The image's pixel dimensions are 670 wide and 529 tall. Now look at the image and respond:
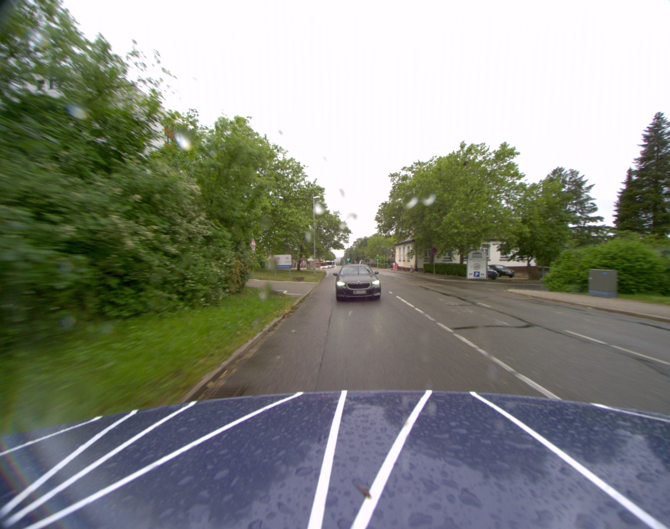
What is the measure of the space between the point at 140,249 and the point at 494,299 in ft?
40.6

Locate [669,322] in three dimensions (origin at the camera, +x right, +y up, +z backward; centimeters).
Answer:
(848, -147, -598)

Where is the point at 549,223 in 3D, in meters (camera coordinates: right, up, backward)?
(17.76, 3.39, -19.93)

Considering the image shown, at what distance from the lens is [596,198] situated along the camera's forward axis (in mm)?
36125

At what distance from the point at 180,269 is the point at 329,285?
42.1ft

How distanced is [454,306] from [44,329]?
10123 mm

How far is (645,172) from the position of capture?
88.0ft

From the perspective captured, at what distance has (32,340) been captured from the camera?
3592mm

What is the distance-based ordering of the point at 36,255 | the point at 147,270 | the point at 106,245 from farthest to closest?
the point at 147,270 → the point at 106,245 → the point at 36,255

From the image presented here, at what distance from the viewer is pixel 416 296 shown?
455 inches

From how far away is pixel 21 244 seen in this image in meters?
3.59

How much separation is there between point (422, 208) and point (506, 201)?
7041 mm

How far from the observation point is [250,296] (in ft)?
36.2

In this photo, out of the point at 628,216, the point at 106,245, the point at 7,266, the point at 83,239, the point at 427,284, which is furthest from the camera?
the point at 628,216

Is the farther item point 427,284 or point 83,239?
point 427,284

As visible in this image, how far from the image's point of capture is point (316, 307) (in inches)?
380

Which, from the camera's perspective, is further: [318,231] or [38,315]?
[318,231]

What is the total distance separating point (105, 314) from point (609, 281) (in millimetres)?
16001

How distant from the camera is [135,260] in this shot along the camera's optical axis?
5208 mm

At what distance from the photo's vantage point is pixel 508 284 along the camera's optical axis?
19563 mm

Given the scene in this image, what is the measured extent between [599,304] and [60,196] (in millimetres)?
15225

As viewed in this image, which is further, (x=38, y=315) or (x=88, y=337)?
(x=88, y=337)

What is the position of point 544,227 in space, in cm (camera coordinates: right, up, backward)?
(1712, 298, -1968)
